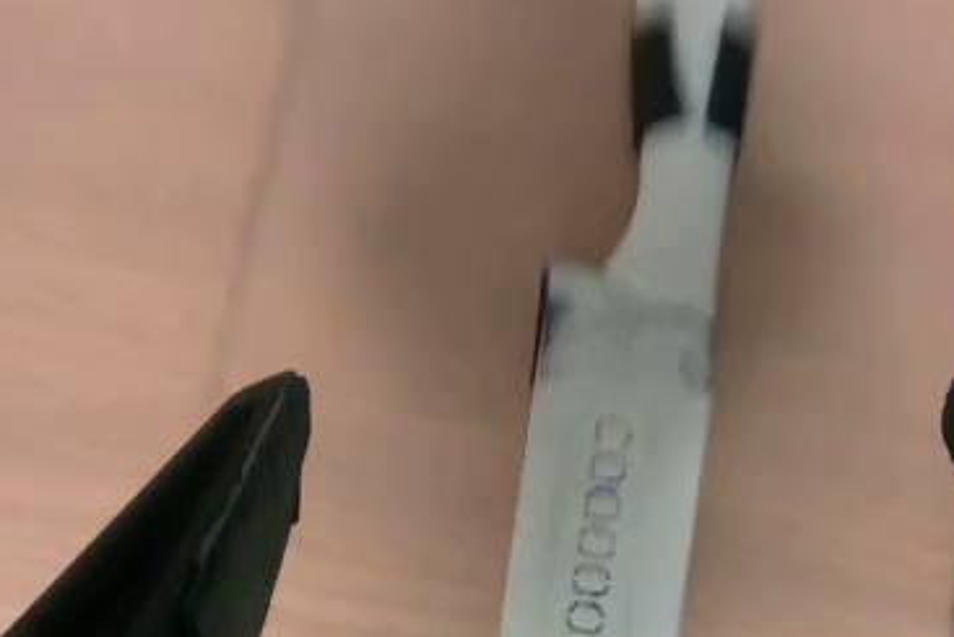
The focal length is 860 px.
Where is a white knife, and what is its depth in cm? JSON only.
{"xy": [622, 367], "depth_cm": 19.9}
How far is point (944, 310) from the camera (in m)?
0.219
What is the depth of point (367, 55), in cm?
22.4
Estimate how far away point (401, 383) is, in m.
0.212
